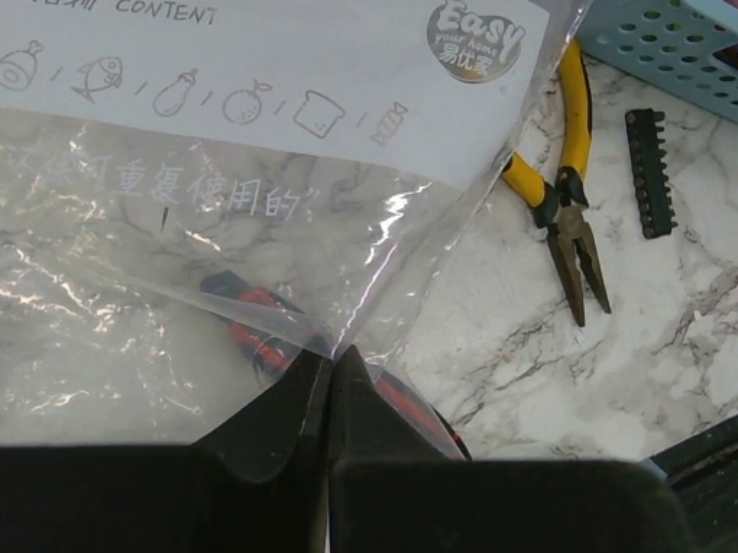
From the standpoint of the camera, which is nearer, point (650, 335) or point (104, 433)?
point (104, 433)

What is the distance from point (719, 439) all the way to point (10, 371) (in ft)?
1.333

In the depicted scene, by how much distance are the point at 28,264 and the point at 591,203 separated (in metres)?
0.295

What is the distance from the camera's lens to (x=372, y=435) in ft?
0.275

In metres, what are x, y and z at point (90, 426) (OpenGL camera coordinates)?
(-0.121, -0.065, -0.240)

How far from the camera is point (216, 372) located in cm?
25.9

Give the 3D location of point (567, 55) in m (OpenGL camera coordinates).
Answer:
(0.110, 0.122, -0.316)

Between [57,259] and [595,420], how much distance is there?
0.297 meters

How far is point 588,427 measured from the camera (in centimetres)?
33.1

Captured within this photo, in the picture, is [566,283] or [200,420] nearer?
[200,420]

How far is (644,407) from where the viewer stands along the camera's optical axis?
1.135 ft

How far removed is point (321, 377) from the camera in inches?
4.47

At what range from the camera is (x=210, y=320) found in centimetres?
25.8

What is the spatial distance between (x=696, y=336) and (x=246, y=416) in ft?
1.165

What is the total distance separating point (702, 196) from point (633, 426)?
15.4 centimetres

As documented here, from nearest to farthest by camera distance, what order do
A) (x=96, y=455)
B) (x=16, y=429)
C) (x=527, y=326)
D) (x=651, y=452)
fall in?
(x=96, y=455)
(x=16, y=429)
(x=527, y=326)
(x=651, y=452)

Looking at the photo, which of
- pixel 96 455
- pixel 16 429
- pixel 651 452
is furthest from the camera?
pixel 651 452

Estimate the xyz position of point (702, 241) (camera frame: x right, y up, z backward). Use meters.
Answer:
(0.214, 0.023, -0.366)

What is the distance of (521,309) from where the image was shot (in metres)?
0.317

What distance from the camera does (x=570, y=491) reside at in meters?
0.031

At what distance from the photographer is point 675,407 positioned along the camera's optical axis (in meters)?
0.355

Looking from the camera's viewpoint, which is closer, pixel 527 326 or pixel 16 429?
pixel 16 429

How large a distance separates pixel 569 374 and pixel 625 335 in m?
0.047
